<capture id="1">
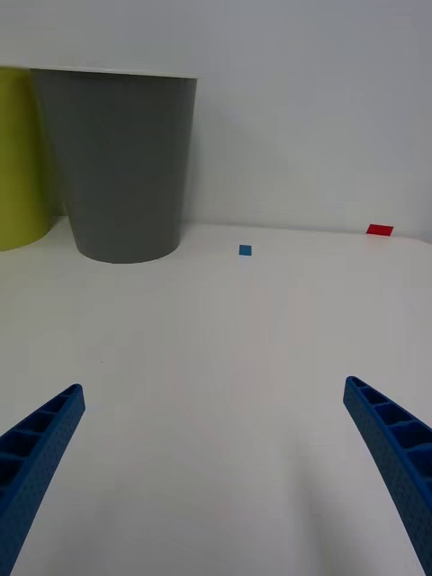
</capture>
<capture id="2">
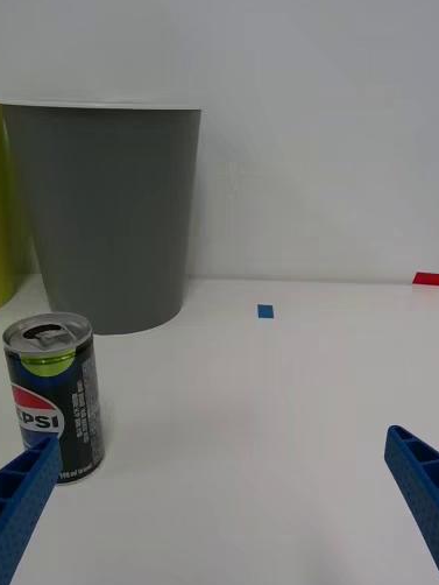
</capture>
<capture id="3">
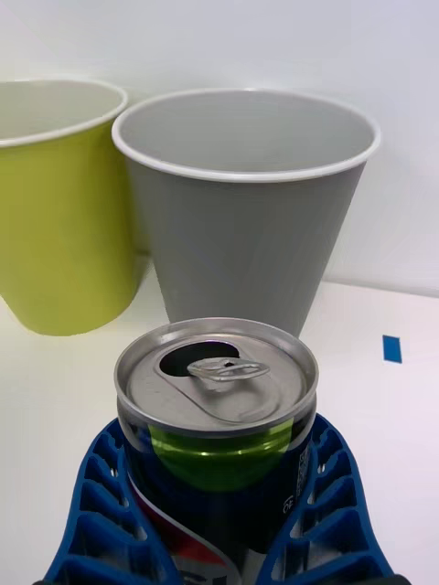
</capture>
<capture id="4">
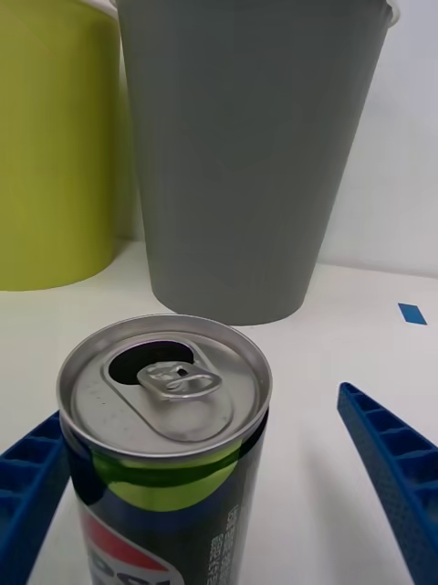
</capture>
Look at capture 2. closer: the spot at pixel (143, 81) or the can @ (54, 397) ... The can @ (54, 397).
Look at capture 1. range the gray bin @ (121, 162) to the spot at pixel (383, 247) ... 44 cm.
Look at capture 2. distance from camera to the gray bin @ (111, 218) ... 43 cm.
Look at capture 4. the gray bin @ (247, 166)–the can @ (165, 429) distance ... 20 cm.
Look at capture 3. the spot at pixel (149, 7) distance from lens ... 33 cm.
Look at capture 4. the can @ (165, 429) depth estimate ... 8 cm.
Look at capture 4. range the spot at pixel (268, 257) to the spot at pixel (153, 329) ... 18 cm.
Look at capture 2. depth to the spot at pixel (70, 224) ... 43 cm.
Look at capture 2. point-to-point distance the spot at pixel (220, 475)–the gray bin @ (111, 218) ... 25 cm.
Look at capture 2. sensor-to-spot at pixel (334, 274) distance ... 66 cm.
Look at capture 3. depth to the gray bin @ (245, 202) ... 22 cm.
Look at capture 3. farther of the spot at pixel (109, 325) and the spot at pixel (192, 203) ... The spot at pixel (109, 325).
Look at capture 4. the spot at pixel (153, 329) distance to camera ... 11 cm.
